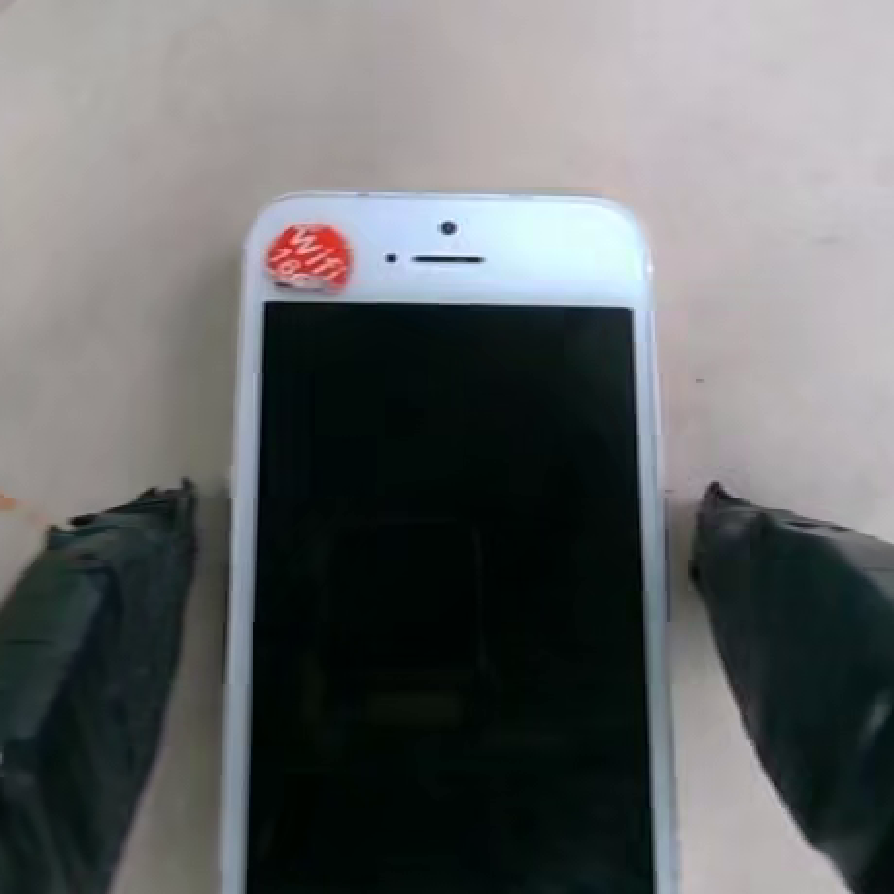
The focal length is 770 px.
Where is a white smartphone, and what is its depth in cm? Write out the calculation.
Location: (447, 720)
Opposite edges: (234, 563), (663, 563)
Size in pixels = 663 - 234 = 429 px
Actual size: about 5.3 cm
Depth = focal length * actual size / size in pixels = 770 * 5.3 / 429 = 9.5 cm
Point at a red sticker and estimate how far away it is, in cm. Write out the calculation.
Location: (309, 257)
Opposite edges: (267, 256), (350, 256)
Size in pixels = 350 - 267 = 83 px
Actual size: about 1.1 cm
Depth = focal length * actual size / size in pixels = 770 * 1.1 / 83 = 10.2 cm
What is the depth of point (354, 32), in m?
0.123
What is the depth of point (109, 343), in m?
0.111
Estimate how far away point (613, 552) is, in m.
0.093
